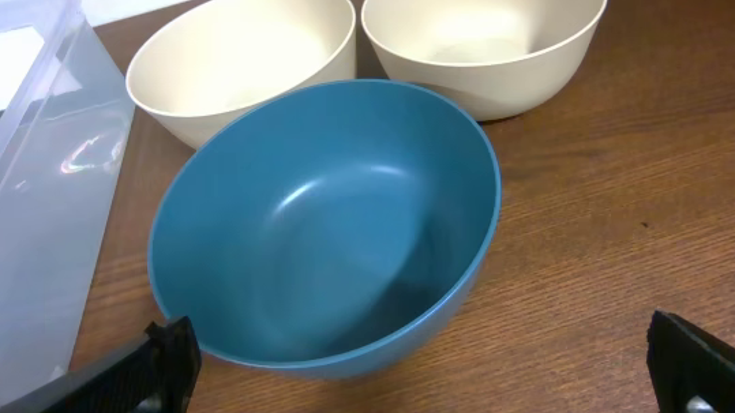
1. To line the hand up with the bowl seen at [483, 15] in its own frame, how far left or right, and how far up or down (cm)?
It's 6.1 centimetres to the right and 4.0 centimetres up in the gripper's frame.
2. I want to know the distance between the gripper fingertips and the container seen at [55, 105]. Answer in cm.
I'd put it at 30.8 centimetres.
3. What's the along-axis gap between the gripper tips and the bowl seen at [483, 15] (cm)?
33.8 centimetres ahead.
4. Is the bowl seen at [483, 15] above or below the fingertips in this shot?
The bowl seen at [483, 15] appears above the fingertips in the shot.
